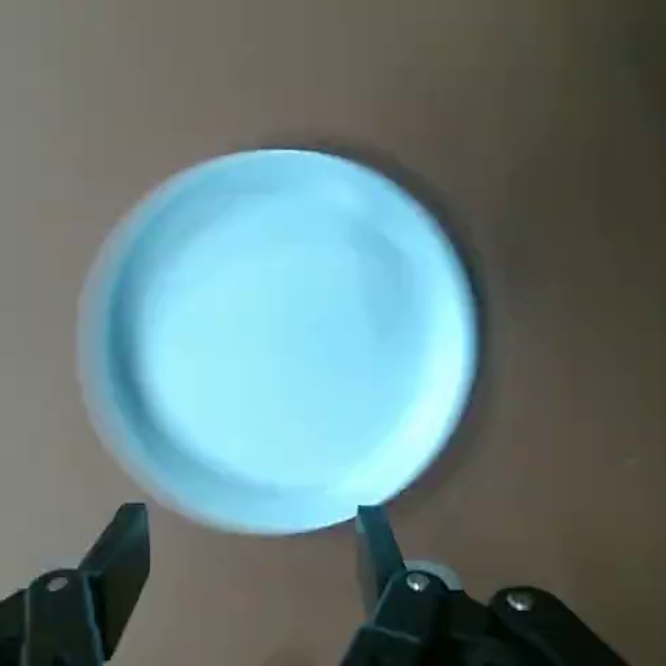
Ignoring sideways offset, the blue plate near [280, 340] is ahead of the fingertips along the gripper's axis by 123 mm.
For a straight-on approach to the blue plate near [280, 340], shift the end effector 6 mm to the right and 38 mm up.
